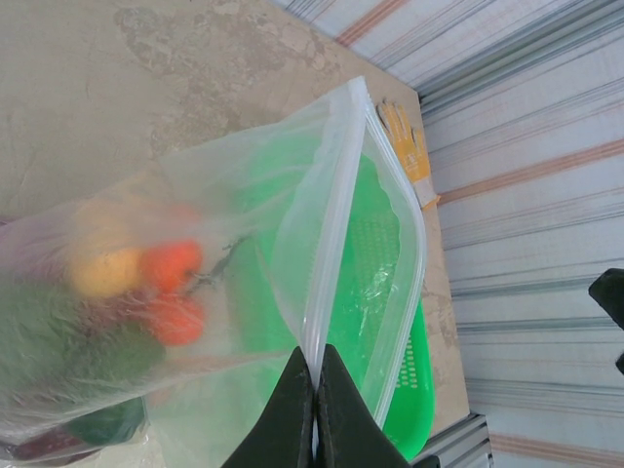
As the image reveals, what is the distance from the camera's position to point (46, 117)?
0.341 m

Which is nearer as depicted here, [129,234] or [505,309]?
[129,234]

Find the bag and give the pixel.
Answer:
(234, 185)

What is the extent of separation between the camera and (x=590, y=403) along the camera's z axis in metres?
0.658

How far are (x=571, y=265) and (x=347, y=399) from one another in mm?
790

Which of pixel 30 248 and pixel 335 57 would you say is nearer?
pixel 30 248

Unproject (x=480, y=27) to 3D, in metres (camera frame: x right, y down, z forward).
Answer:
(0.335, -0.396, 0.732)

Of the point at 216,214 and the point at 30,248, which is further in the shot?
the point at 216,214

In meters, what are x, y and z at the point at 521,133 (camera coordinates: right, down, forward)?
(0.439, -0.203, 0.776)

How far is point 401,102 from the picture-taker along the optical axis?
820 millimetres

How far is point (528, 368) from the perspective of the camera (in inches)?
28.76

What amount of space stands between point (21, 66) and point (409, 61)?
0.708m

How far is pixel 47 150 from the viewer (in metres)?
0.336

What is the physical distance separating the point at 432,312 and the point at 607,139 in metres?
0.440

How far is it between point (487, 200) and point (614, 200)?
219 mm

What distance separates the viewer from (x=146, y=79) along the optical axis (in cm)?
41.8

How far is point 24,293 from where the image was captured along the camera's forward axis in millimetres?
298

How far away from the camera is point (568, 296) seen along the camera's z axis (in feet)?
2.276
